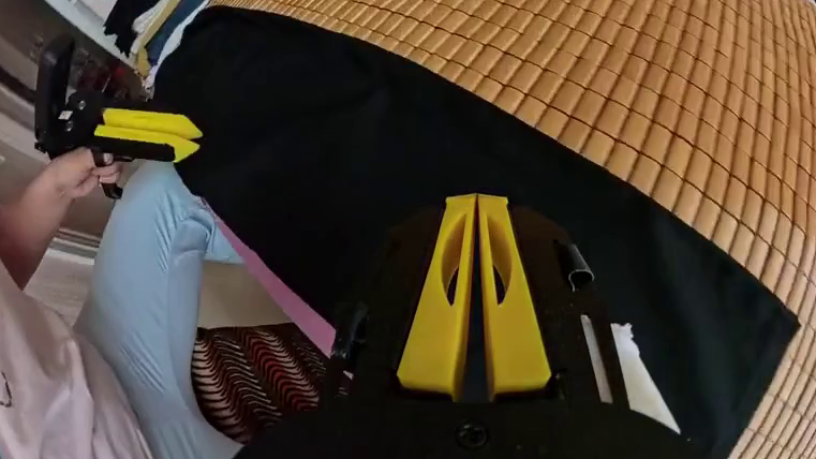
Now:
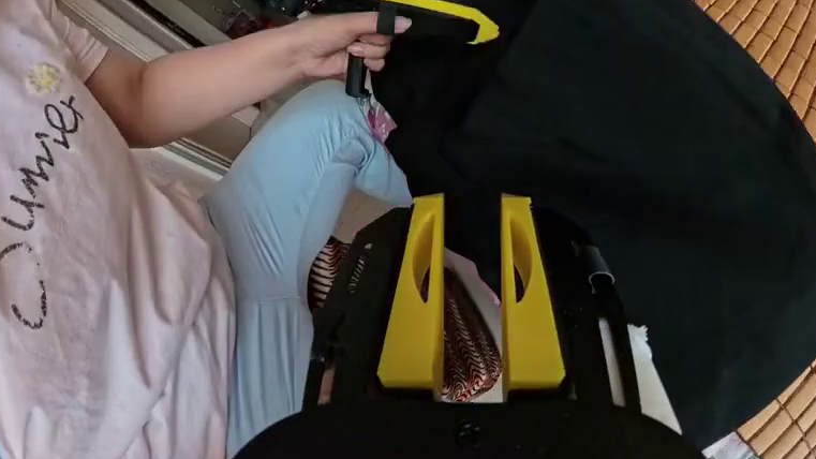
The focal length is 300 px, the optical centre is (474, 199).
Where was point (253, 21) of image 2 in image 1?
[101, 68]
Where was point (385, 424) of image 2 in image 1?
on the gripper
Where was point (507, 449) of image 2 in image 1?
on the gripper
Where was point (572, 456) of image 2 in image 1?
on the gripper
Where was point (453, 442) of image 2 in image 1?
on the gripper
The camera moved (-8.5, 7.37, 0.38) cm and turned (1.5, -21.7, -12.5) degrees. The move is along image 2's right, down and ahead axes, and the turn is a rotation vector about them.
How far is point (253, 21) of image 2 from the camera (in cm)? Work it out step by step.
In image 1: (101, 68)
Lens distortion: too large to triangulate
Estimated depth ~ 285.6 cm
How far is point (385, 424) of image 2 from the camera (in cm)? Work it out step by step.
In image 1: it moves with the camera, so can't triangulate
Estimated depth ~ 4.5 cm
